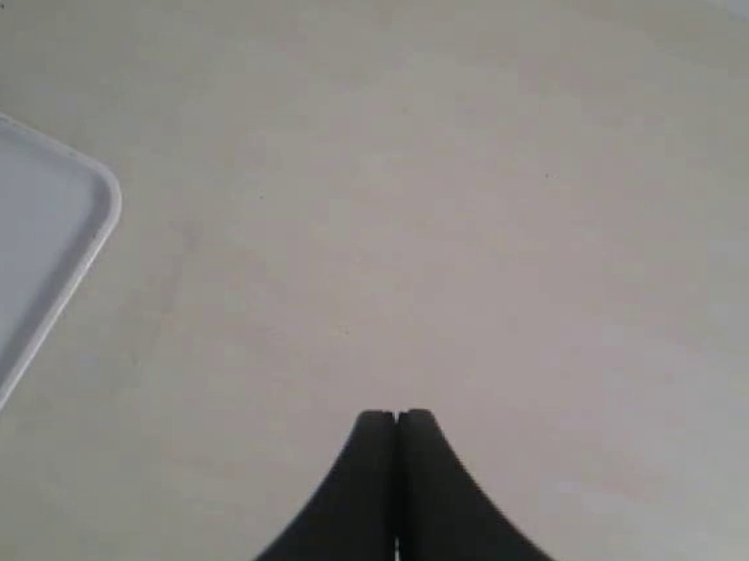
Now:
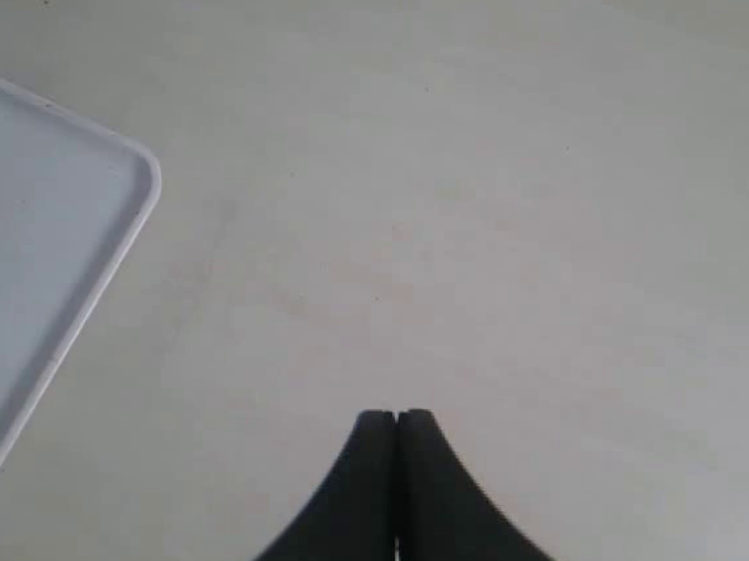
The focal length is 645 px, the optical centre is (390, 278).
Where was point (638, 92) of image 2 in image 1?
[621, 115]
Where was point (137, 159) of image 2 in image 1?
[94, 177]
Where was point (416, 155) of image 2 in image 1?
[392, 177]
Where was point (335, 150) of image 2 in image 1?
[307, 170]
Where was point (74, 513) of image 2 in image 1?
[21, 556]
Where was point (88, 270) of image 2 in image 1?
[41, 295]
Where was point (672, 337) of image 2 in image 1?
[654, 371]
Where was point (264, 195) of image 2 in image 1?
[231, 217]
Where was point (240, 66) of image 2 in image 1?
[209, 80]
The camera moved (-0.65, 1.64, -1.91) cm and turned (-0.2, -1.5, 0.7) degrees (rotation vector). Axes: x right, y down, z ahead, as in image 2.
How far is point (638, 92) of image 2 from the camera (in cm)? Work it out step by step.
Match in image 1: (621, 115)
Lens distortion: small
Corrected for the turn = (621, 115) rotated by (0.2, 1.5, -0.7) degrees = (638, 108)
Shift in y = 108 - 92 = 16 px
Pixels from centre = 108 - 278 = -170 px
Depth = (focal length × move down - pixels from centre × move ahead) / shift = (645 × 1.64 - (-170) × (-1.91)) / 16 = (1057.8 - 324.7) / 16 = 733.1 / 16 = 45.8 cm
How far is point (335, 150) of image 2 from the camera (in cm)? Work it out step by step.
Match in image 1: (307, 170)
Lens distortion: small
Corrected for the turn = (307, 170) rotated by (0.2, 1.5, -0.7) degrees = (323, 169)
Shift in y = 169 - 150 = 19 px
Pixels from centre = 169 - 278 = -109 px
Depth = (focal length × move down - pixels from centre × move ahead) / shift = (645 × 1.64 - (-109) × (-1.91)) / 19 = (1057.8 - 208.19) / 19 = 849.61 / 19 = 44.7 cm
